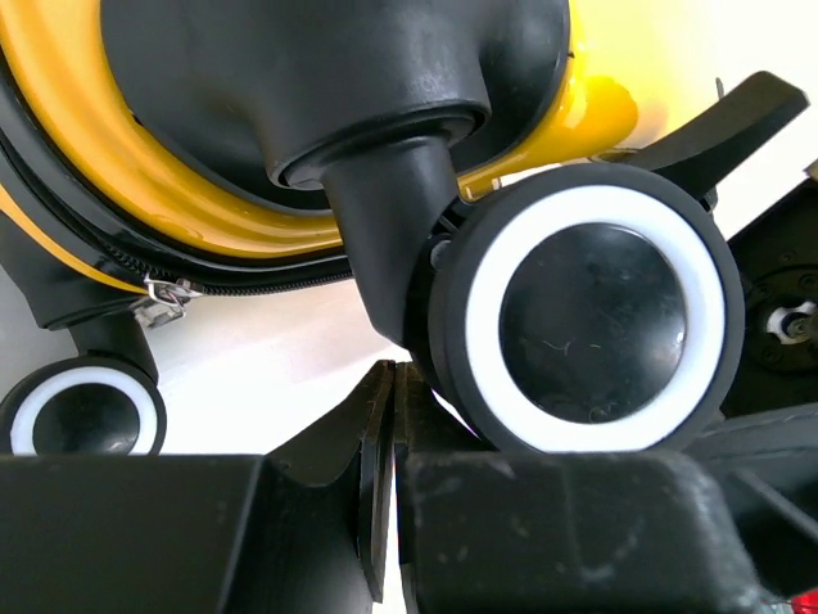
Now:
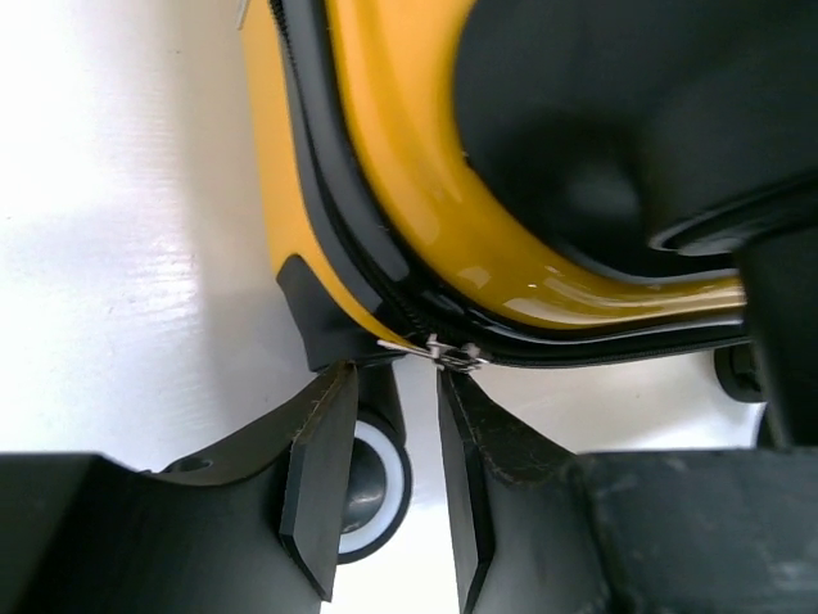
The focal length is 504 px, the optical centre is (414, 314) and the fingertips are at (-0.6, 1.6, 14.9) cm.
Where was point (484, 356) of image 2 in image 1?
[197, 288]
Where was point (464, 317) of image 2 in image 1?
[171, 255]
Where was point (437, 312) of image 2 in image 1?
[145, 253]
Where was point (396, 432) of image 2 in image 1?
[145, 372]
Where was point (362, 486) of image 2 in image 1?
[114, 427]
